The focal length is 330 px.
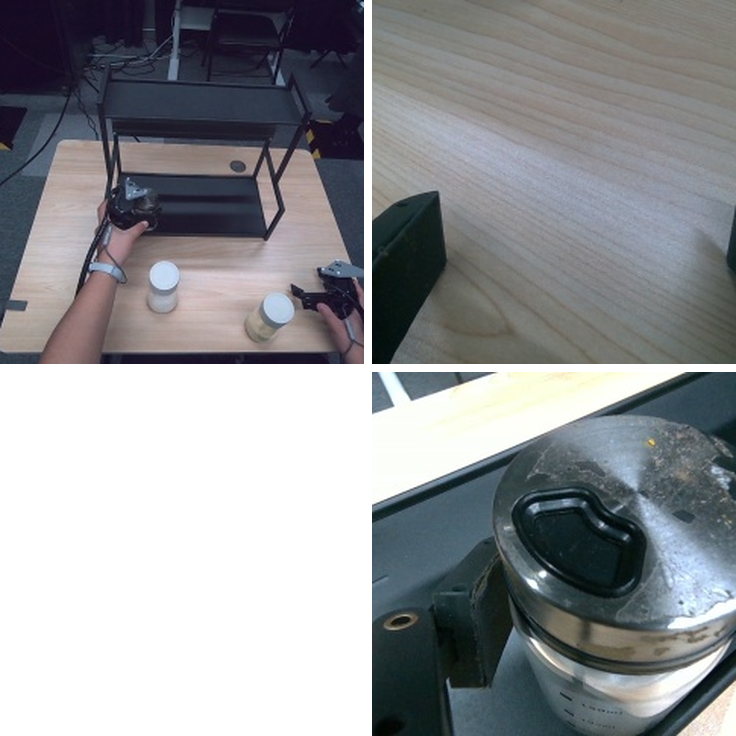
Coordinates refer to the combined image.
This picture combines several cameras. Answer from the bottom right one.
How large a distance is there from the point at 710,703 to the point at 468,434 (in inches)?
9.94

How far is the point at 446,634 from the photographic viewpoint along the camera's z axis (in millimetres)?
77

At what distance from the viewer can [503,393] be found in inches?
12.02

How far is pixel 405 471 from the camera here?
0.834 ft

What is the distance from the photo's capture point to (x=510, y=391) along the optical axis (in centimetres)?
30.8

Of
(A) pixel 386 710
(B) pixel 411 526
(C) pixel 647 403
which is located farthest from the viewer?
(C) pixel 647 403

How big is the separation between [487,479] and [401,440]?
0.098 meters

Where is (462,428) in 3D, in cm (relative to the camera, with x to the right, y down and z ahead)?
(-7.4, -10.2, 27.9)

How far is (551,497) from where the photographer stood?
7.0cm

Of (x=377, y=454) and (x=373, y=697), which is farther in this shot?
(x=377, y=454)

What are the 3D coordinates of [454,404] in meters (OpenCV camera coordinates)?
(-0.086, -0.131, 0.301)

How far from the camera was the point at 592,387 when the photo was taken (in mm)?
301

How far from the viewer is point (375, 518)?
0.213 meters

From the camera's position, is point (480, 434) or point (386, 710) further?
point (480, 434)

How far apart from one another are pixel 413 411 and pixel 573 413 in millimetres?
138

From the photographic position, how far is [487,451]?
260 mm

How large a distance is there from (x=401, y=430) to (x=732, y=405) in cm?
27.3
